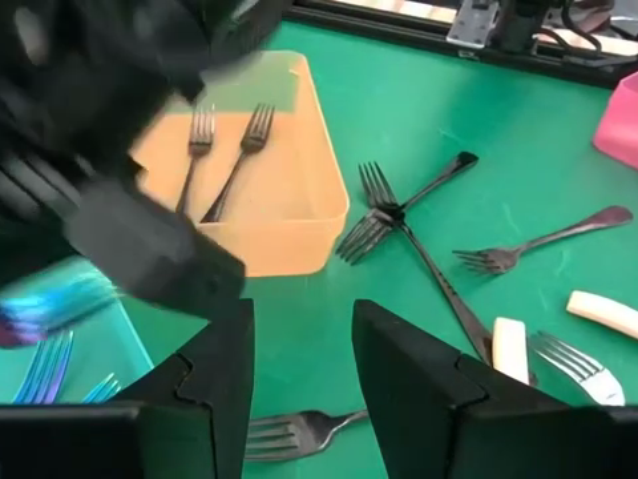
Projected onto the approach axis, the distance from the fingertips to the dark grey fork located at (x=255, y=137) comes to 35.4 centimeters.
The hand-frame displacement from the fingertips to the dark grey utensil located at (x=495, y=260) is 17.5 centimeters to the right, 7.5 centimeters down and 22.5 centimeters forward.
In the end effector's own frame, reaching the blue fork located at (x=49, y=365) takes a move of 14.7 centimeters to the left, 11.0 centimeters down and 13.2 centimeters forward.
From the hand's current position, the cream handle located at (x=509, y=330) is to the right.
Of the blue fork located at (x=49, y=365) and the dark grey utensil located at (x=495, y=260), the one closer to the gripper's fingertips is the blue fork.
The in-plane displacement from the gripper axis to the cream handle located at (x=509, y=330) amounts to 15.3 centimeters to the right and 9.7 centimeters down.
